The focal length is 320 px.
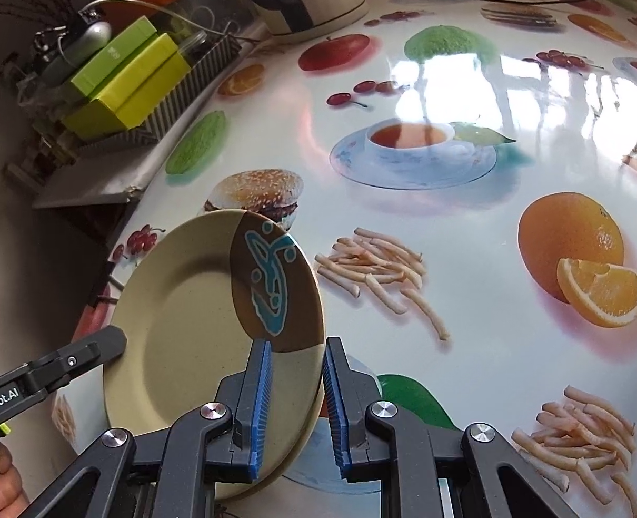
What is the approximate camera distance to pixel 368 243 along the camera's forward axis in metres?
0.173

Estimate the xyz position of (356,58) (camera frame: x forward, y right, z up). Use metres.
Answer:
(0.274, 0.041, 0.197)

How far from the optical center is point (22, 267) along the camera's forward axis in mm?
664

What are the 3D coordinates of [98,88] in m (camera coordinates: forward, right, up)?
(0.331, -0.302, 0.243)

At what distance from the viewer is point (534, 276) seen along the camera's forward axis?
0.128 m

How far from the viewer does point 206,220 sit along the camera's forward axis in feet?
0.533

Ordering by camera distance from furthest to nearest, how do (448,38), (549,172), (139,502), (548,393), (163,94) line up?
(163,94) > (448,38) > (549,172) > (548,393) > (139,502)

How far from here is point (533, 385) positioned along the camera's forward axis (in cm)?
10.7

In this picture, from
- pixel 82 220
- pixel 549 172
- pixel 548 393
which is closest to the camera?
pixel 548 393

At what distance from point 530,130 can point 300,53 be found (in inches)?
10.78

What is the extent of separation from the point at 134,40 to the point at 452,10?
422 millimetres

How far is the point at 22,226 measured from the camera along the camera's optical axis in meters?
0.653

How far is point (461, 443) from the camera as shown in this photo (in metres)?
0.068

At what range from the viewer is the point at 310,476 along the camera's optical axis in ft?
0.406

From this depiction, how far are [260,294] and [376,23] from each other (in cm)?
35.0

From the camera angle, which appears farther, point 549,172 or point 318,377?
point 549,172

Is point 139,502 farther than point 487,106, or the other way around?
point 487,106

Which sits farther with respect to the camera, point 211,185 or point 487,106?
point 211,185

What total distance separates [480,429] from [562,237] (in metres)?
0.115

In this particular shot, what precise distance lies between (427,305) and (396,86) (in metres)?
0.182

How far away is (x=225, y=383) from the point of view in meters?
0.092

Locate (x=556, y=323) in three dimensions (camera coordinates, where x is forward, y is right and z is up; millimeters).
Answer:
(114, 107, -28)

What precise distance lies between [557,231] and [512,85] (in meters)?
0.130
